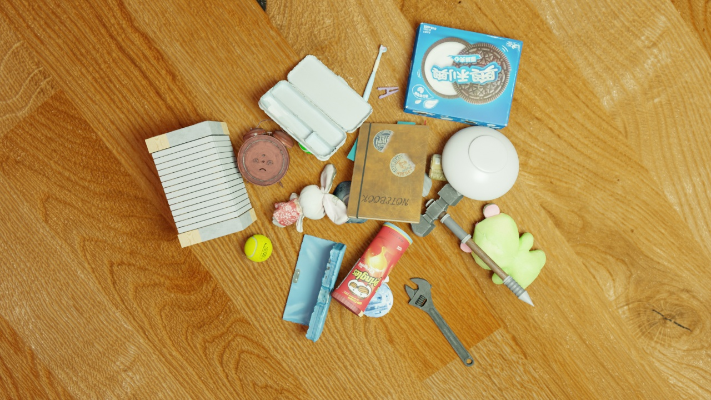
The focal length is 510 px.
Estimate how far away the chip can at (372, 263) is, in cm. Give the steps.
Opposite edges: (402, 229), (345, 306)
Actual size across the view ≈ 22.3 cm
Size in the image = √((402 − 345)² + (306 − 229)²) = 96 px
Distance from the camera = focal length × actual size ÷ size in the image = 510 × 22.3 ÷ 96 = 118.5 cm
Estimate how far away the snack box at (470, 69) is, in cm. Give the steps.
Opposite edges: (410, 65), (515, 85)
Actual size across the view ≈ 24.1 cm
Size in the image = √((515 − 410)² + (85 − 65)²) = 107 px
Distance from the camera = focal length × actual size ÷ size in the image = 510 × 24.1 ÷ 107 = 114.9 cm
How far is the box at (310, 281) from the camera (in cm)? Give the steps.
Opposite edges: (333, 241), (306, 338)
Actual size across the view ≈ 24.0 cm
Size in the image = √((333 − 306)² + (338 − 241)²) = 101 px
Distance from the camera = focal length × actual size ÷ size in the image = 510 × 24.0 ÷ 101 = 121.2 cm
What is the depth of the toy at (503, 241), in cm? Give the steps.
Opposite edges: (475, 225), (538, 276)
Actual size across the view ≈ 19.0 cm
Size in the image = √((538 − 475)² + (276 − 225)²) = 81 px
Distance from the camera = focal length × actual size ÷ size in the image = 510 × 19.0 ÷ 81 = 119.6 cm
